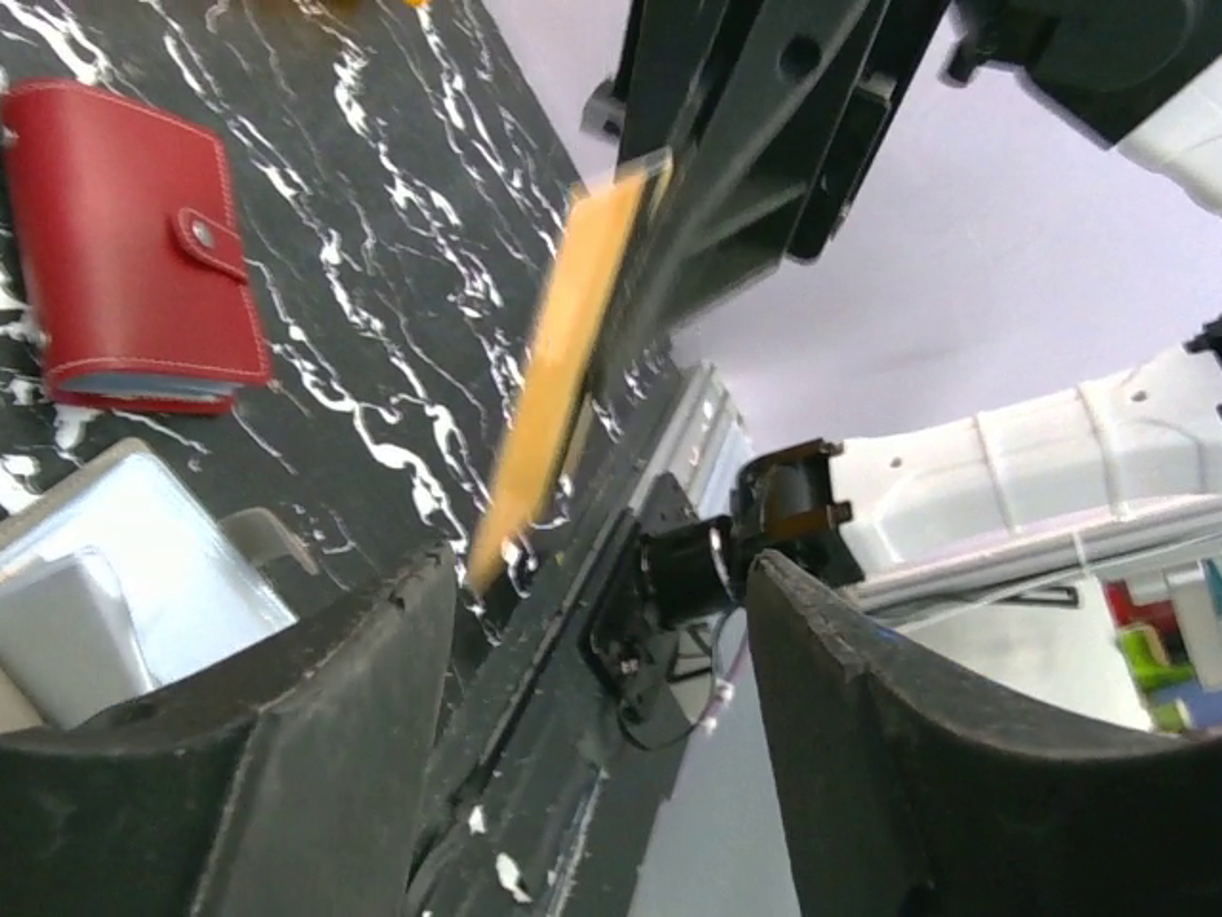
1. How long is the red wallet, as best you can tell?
Physically, the red wallet is about 4.3 in in length.
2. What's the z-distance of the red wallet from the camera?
The depth of the red wallet is 10.7 in.
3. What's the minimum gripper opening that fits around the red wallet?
Width-wise, the red wallet comes in at 2.9 in.
